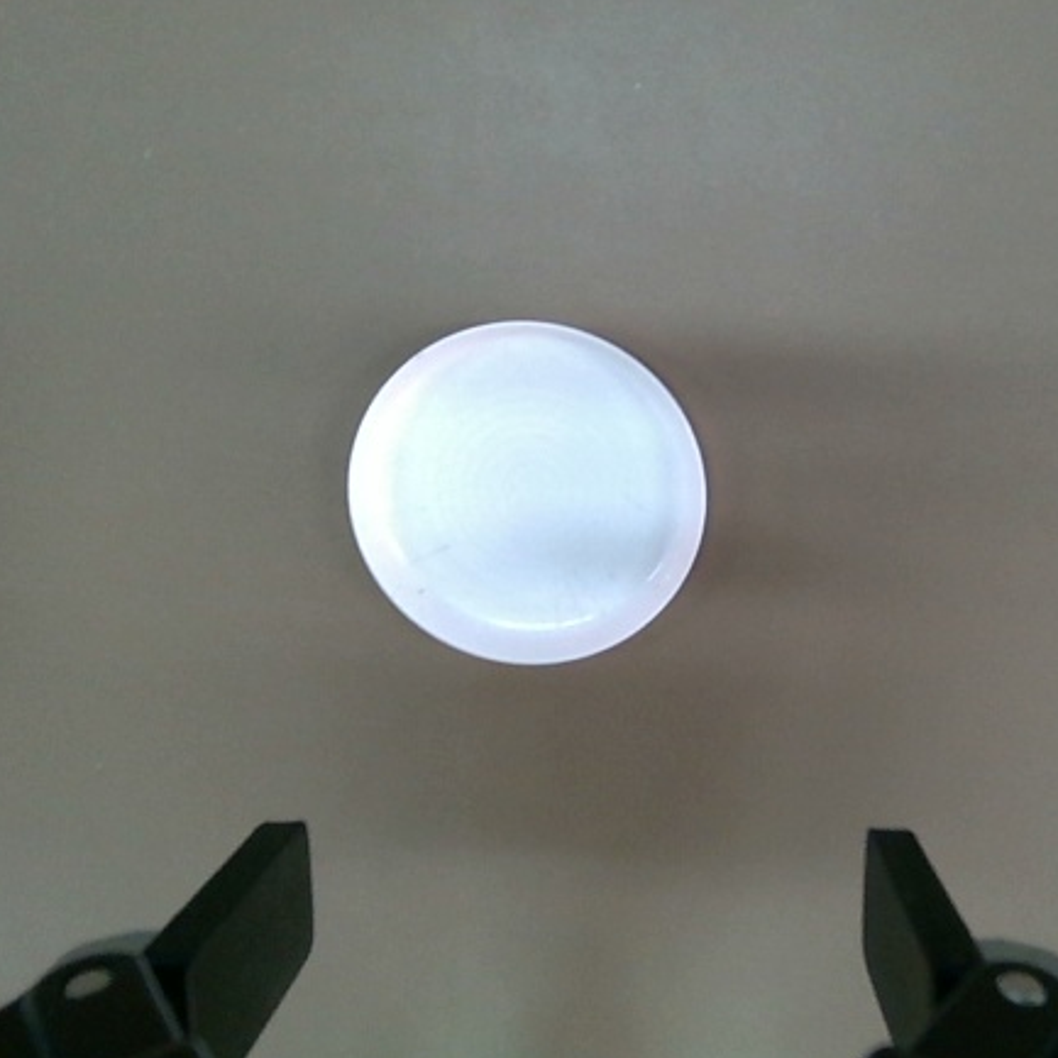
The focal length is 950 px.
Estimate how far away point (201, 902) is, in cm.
12.4
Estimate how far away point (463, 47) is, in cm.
44.5
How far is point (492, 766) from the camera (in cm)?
55.5
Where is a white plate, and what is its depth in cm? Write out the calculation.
Location: (524, 467)
Edge pixels: (348, 493), (704, 493)
Size in pixels = 704 - 348 = 356 px
Actual size: about 18.5 cm
Distance = focal length * actual size / size in pixels = 950 * 18.5 / 356 = 49.4 cm
